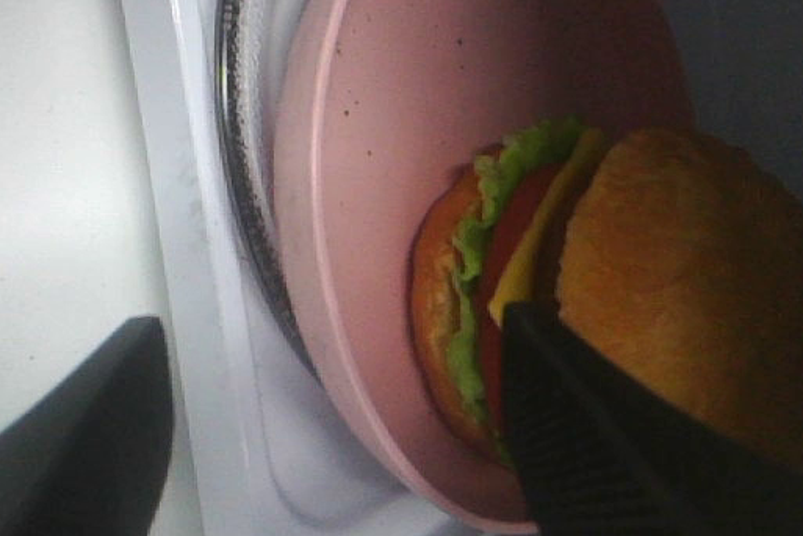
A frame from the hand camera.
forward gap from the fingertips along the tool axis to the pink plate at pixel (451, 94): 16.9 centimetres
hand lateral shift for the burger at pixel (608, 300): right by 6.9 centimetres
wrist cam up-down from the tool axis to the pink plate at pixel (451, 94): up by 0.2 centimetres
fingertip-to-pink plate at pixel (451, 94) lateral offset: right by 4.2 centimetres
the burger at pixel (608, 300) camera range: 20.1 centimetres
